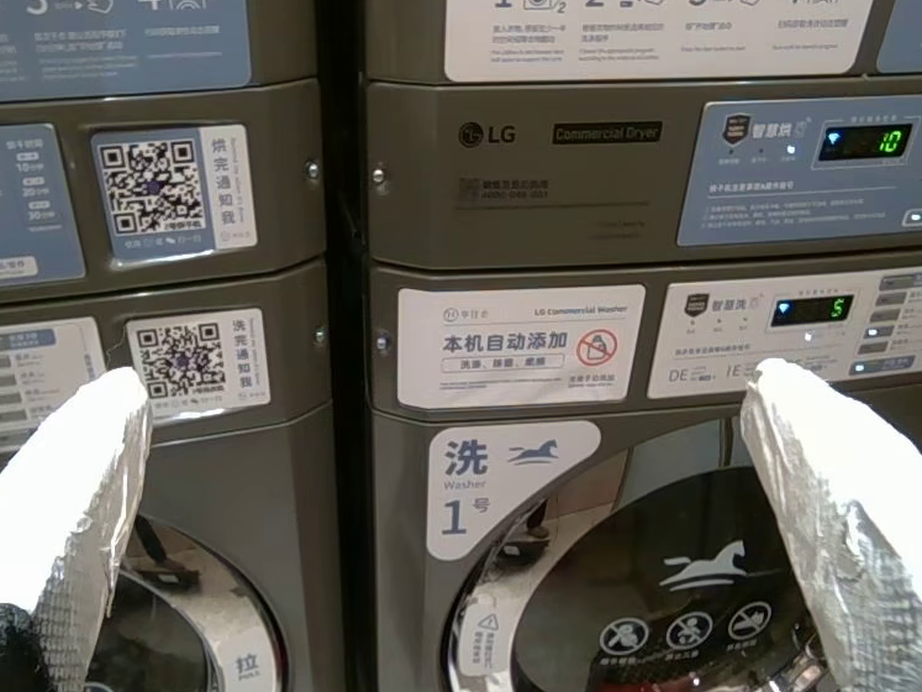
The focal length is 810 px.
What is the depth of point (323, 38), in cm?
55.0
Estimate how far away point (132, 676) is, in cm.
80.2
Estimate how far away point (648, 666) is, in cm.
89.6
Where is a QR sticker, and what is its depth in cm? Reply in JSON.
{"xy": [147, 168], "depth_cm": 53.3}
